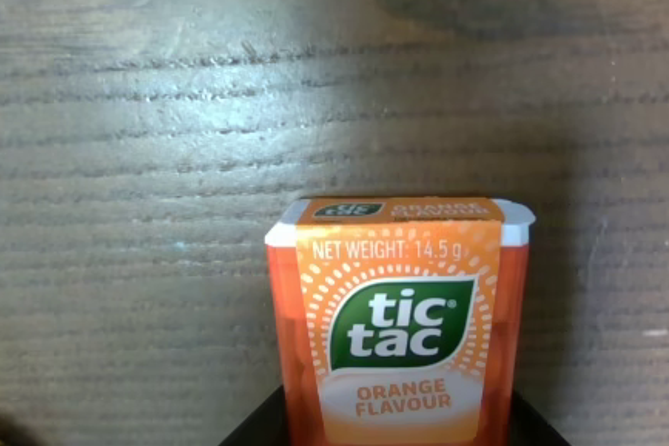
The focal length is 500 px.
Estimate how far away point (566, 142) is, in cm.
8.1
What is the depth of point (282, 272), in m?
0.074
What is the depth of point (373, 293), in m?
0.073
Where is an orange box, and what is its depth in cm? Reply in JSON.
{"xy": [396, 270], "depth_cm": 7.3}
